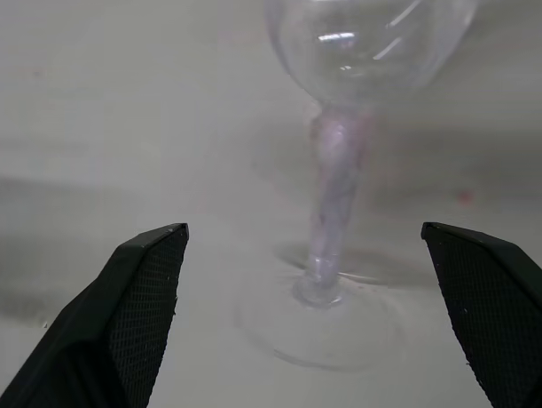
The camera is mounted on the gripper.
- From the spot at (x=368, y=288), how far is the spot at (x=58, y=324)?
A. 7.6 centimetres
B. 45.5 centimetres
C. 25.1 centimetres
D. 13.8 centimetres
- D
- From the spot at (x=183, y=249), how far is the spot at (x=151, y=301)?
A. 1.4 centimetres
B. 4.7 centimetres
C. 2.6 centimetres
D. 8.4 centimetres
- C
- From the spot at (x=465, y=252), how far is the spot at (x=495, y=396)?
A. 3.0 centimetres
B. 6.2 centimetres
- A
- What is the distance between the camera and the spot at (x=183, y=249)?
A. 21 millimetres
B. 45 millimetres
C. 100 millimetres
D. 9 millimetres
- C
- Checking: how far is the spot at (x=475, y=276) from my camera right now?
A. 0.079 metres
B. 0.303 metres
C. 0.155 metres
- A
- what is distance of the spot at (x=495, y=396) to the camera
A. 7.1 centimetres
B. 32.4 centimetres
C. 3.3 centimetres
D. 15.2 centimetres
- A
